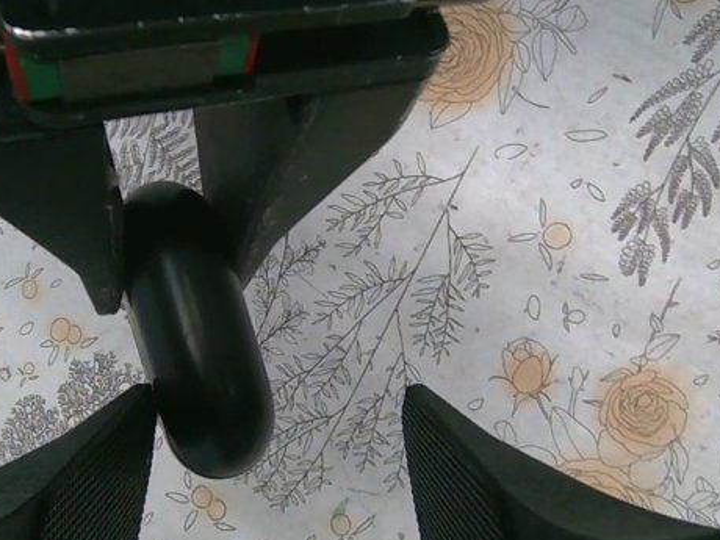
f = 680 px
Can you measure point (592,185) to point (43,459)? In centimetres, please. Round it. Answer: They're about 20 cm apart.
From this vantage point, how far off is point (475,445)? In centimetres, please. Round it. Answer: Approximately 11 cm.
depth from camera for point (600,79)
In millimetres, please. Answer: 238 mm or so.
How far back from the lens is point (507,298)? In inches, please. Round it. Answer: Approximately 10 in.
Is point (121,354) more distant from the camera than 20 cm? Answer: Yep
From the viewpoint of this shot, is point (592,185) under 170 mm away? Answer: Nope
